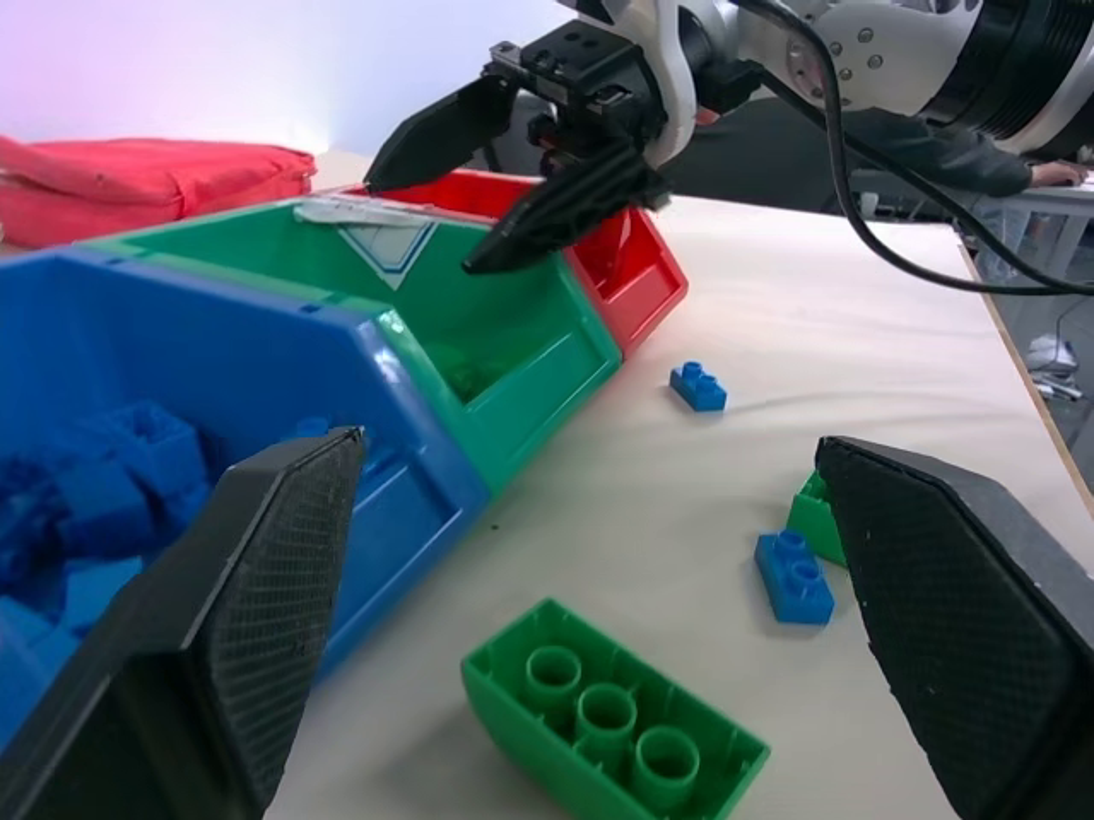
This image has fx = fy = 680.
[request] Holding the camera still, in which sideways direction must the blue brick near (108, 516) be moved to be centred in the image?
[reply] right
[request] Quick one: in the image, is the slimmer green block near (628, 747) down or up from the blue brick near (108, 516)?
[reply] down
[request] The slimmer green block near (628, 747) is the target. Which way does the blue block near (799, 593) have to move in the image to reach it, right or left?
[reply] left
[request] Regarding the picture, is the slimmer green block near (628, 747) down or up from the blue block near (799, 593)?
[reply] down
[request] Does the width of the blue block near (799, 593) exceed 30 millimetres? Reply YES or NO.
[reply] NO
